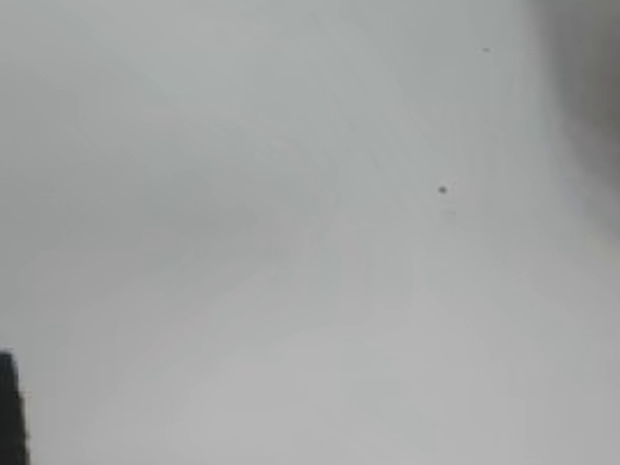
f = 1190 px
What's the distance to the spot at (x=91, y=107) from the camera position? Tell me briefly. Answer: 19.4 inches.
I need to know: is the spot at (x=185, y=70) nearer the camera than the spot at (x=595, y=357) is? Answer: no
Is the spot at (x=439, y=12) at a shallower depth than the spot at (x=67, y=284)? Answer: no
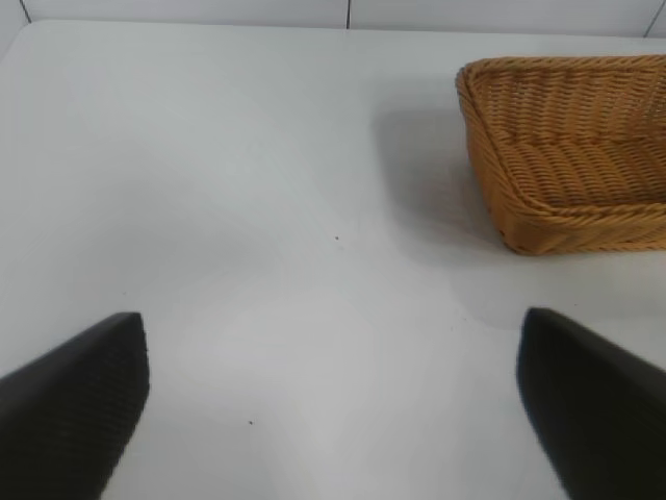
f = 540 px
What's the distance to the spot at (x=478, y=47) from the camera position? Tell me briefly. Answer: 26.7 inches.
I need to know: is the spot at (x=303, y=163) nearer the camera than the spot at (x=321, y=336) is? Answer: no
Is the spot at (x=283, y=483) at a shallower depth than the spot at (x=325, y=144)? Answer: yes
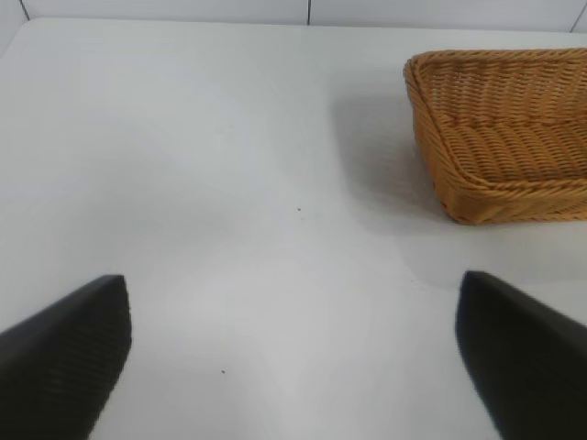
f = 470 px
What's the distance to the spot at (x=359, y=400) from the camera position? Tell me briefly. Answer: 13.8 inches.
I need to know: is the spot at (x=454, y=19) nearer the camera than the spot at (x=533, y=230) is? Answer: no
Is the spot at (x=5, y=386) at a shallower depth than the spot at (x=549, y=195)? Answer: yes
